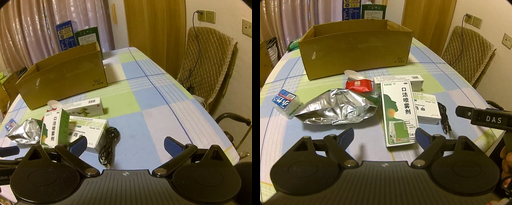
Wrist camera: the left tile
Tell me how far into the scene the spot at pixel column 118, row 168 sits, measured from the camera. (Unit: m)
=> about 0.185 meters
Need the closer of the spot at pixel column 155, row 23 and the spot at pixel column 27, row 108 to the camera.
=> the spot at pixel column 27, row 108
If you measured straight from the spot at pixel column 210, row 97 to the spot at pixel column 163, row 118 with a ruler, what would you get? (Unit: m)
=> about 0.575 meters
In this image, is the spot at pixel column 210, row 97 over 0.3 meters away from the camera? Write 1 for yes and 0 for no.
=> 1
